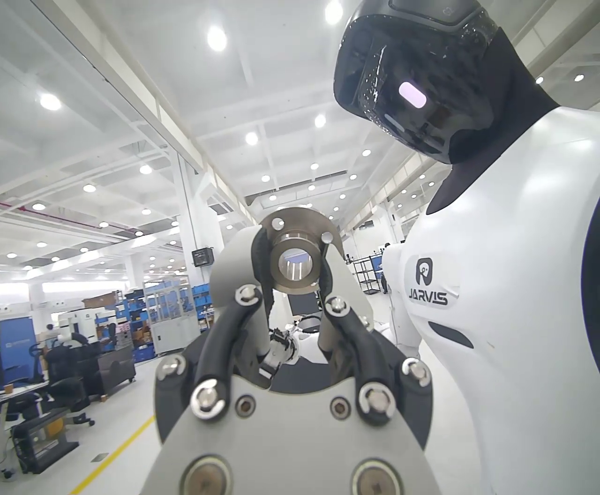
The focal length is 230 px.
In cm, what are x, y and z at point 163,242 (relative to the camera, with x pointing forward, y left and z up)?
(672.6, 392.2, 23.7)

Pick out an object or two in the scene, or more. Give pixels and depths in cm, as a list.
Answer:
- round grey metal flange (300, 224): 12.8 cm

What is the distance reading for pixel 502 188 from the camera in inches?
7.71

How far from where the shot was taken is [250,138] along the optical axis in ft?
15.534

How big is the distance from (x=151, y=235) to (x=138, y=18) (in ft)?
17.991

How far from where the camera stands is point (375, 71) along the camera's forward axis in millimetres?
262

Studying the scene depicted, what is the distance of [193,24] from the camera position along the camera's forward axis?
2.594 metres

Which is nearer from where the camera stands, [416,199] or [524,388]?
[524,388]

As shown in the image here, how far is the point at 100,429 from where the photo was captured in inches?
91.40

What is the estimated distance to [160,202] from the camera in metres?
5.680

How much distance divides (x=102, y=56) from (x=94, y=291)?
5.893 meters

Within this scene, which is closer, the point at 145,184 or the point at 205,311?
the point at 145,184

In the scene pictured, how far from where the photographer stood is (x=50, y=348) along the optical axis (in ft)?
9.242

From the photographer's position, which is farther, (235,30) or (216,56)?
(216,56)

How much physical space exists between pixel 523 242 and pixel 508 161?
3.81 inches

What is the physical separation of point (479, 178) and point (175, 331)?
20.127 ft

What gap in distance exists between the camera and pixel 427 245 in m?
0.257

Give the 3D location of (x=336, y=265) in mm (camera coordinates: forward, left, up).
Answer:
(109, -22, -7)
